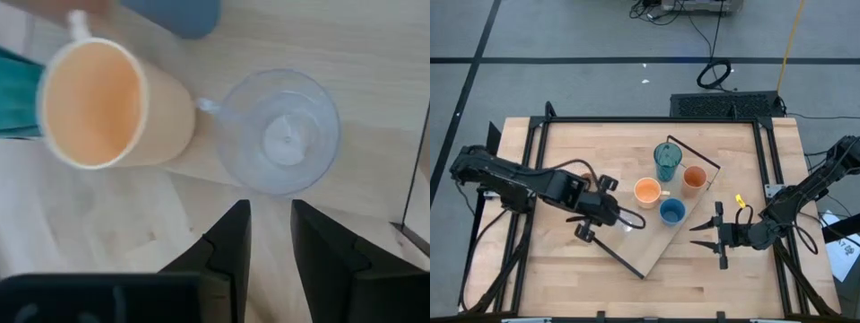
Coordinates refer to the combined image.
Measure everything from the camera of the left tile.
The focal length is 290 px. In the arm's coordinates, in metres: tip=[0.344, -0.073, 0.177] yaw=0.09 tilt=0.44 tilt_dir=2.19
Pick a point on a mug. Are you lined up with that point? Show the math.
Mug: at (104, 103)
Where the gripper would land: (296, 192)
Gap right in the image ~ -0.148 m
Gap up in the image ~ 0.073 m
Image right, in the arm's axes = (cos(yaw), sin(yaw)) = (cos(0.09), sin(0.09)) = (0.996, 0.090)
Image up, in the arm's axes = (-sin(yaw), cos(yaw)) = (-0.090, 0.996)
Move = gap right * image right + gap up * image up = -0.148 * (0.996, 0.090) + 0.073 * (-0.090, 0.996) = (-0.154, 0.059) m
New position = tip + move = (0.344, -0.073) + (-0.154, 0.059) = (0.190, -0.014) m
Distance to move = sqrt((-0.154)**2 + 0.059**2) = 0.165 m
Lined up (within 0.02 m)? 0.165 >= 0.02, so no
